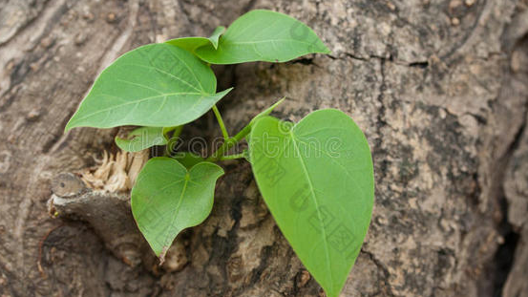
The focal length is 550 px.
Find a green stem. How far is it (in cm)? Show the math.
Position in the image: (229, 143)
Edge pixels: (208, 160), (250, 126)
Size in the image = sqrt((250 - 208)^2 + (160 - 126)^2) = 54 px
Physical size: about 2.3 cm
Distance = focal length * physical size / size in the image = 550 * 2.3 / 54 = 23.4 cm
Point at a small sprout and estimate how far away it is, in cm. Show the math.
Position in the image: (276, 150)
Edge pixels: (113, 64), (368, 227)
Size in the image = sqrt((368 - 113)^2 + (227 - 64)^2) = 303 px
Physical size: about 11.3 cm
Distance = focal length * physical size / size in the image = 550 * 11.3 / 303 = 20.5 cm
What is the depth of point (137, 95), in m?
0.207
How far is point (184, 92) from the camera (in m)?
0.216
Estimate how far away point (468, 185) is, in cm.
25.6
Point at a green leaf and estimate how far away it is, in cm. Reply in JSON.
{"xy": [316, 189], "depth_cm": 19.6}
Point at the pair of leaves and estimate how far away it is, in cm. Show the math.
Position in the image: (185, 74)
Edge pixels: (65, 128), (307, 27)
Size in the image = sqrt((307 - 65)^2 + (128 - 27)^2) = 262 px
Physical size: about 10.3 cm
Distance = focal length * physical size / size in the image = 550 * 10.3 / 262 = 21.6 cm
